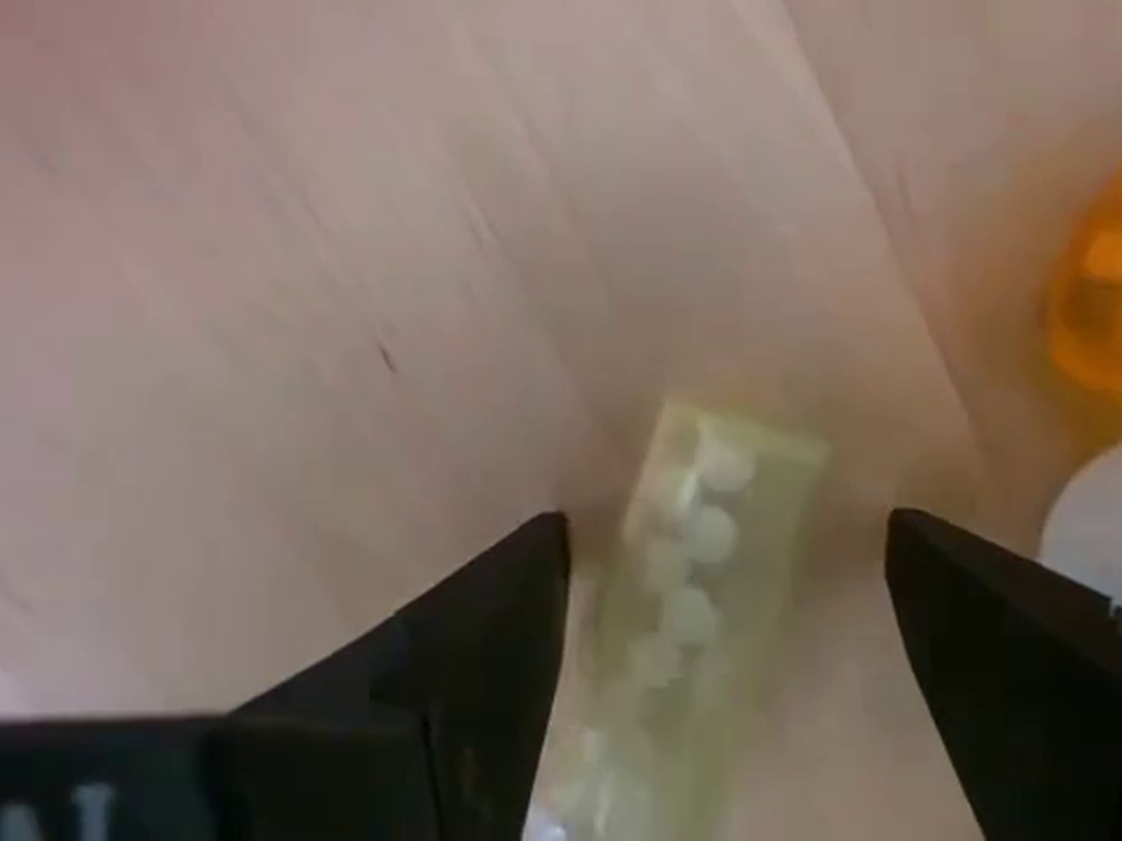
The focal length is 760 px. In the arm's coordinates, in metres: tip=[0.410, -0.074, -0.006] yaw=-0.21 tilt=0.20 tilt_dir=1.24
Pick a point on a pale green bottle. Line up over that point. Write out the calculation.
Pale green bottle: pixel (681, 573)
Where the gripper would land: (740, 548)
Gap right in the picture ≈ -0.009 m
Gap up in the picture ≈ -0.003 m
Picture right, in the arm's axes = (cos(yaw), sin(yaw)) = (cos(-0.21), sin(-0.21)) = (0.978, -0.208)
Picture up, in the arm's axes = (-sin(yaw), cos(yaw)) = (0.208, 0.978)
Move = gap right * picture right + gap up * picture up = -0.009 * (0.978, -0.208) + (-0.003) * (0.208, 0.978) = (-0.009, -0.001) m
Target = tip + move = (0.410, -0.074) + (-0.009, -0.001) = (0.401, -0.075) m
Distance to move = sqrt((-0.009)^2 + (-0.001)^2) = 0.009 m
Lined up to begin with (within 0.02 m)? 0.009 < 0.02, so yes
